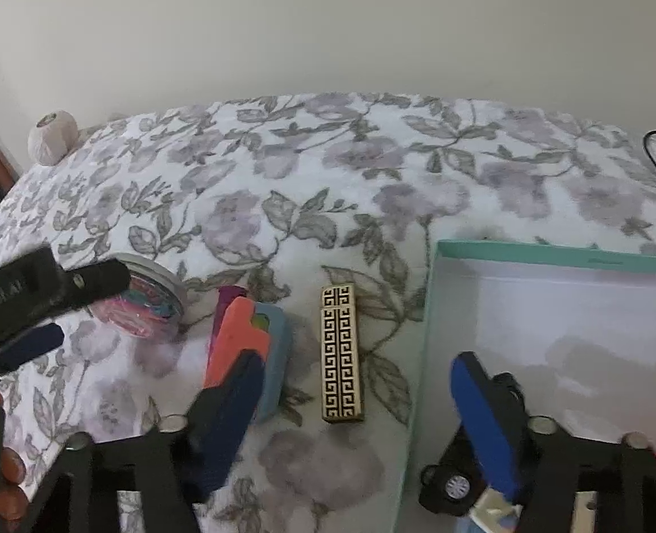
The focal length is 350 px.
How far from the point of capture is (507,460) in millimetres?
65

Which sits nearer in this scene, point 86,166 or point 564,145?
point 564,145

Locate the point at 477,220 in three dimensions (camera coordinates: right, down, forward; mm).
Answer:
(107, -33, 234)

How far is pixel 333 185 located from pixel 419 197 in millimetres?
72

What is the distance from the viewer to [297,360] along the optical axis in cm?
20.6

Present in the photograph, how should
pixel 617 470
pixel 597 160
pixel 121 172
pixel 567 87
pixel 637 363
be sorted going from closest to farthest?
1. pixel 617 470
2. pixel 637 363
3. pixel 597 160
4. pixel 567 87
5. pixel 121 172

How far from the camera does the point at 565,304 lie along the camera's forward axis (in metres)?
0.180

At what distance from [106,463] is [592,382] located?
0.224 m

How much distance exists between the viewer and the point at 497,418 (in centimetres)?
7.5

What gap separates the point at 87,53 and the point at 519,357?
78.9cm

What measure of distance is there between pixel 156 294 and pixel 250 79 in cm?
35.8

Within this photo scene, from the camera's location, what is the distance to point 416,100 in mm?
342

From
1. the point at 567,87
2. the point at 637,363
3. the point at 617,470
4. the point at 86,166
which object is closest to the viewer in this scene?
the point at 617,470

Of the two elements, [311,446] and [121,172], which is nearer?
[311,446]

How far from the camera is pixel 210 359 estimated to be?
0.190m

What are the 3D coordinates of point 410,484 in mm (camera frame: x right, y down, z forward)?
(39, 111, 149)

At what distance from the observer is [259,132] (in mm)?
364

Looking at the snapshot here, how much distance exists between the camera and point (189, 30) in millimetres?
390

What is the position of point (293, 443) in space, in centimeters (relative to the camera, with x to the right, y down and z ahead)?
(-2.1, 9.9, 17.7)

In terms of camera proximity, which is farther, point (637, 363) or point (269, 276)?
point (269, 276)

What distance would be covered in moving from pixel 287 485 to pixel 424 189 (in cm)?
22.7

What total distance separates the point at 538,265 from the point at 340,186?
16.6 cm

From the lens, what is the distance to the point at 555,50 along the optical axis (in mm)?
267
